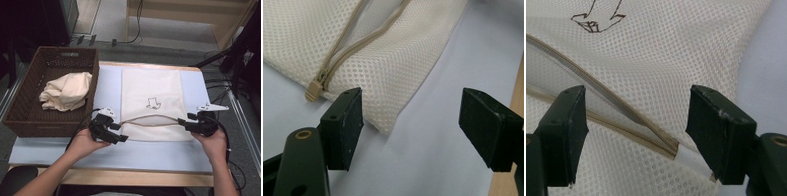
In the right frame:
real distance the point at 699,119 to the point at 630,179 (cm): 7.0
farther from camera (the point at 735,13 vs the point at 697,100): point at 735,13
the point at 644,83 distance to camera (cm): 16.2
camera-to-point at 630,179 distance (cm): 14.1
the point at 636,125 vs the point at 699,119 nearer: point at 699,119
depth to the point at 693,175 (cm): 14.2
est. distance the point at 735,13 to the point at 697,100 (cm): 13.1
